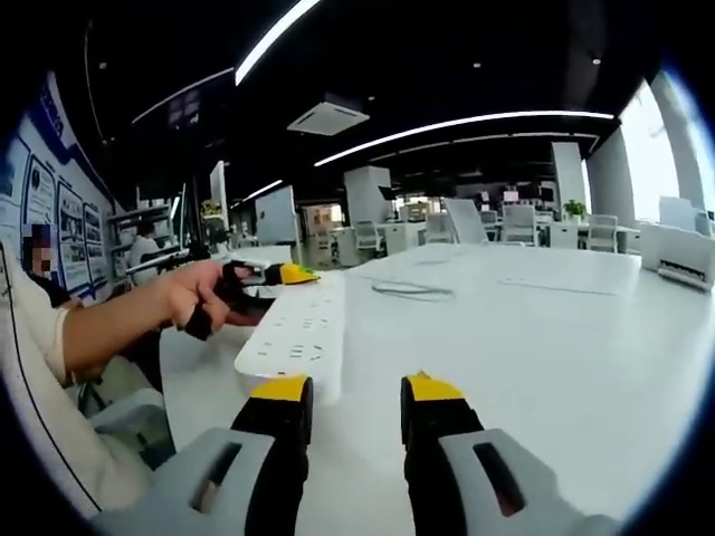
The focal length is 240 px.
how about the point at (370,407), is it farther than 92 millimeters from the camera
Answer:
Yes.
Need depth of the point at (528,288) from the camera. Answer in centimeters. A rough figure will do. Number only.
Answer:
39
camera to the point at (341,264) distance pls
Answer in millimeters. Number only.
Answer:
4707
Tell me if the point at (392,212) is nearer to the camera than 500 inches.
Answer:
Yes.
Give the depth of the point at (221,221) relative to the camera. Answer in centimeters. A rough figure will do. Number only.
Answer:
282
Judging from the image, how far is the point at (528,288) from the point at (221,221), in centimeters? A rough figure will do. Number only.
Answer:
336
